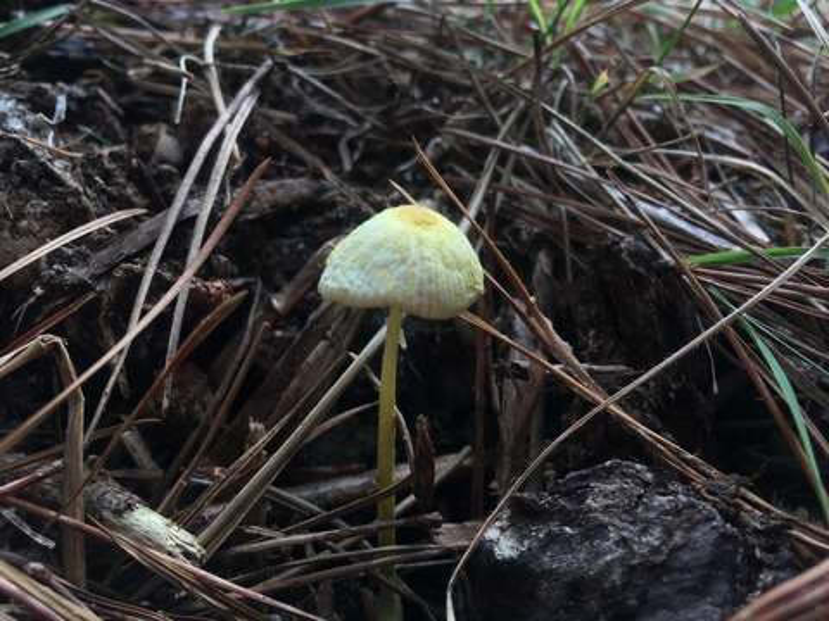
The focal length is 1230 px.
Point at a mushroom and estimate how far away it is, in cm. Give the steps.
Location: (403, 285)
Edge pixels: (379, 540), (410, 206)
Span in pixels = √((410 - 379)² + (540 - 206)²) = 335 px
True span ≈ 4.6 cm
Distance = focal length · true span / span in pixels = 1230 · 4.6 / 335 = 16.9 cm
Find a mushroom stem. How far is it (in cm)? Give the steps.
Location: (387, 421)
Edge pixels: (384, 544), (392, 307)
Span in pixels = √((392 - 384)² + (544 - 307)²) = 237 px
True span ≈ 3.5 cm
Distance = focal length · true span / span in pixels = 1230 · 3.5 / 237 = 18.2 cm
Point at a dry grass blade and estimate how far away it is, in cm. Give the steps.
Location: (171, 226)
Edge pixels: (88, 426), (268, 61)
Span in pixels = √((268 - 88)² + (426 - 61)²) = 407 px
True span ≈ 7.4 cm
Distance = focal length · true span / span in pixels = 1230 · 7.4 / 407 = 22.4 cm
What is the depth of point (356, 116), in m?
0.255
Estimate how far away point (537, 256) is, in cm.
22.6
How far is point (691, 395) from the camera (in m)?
0.204
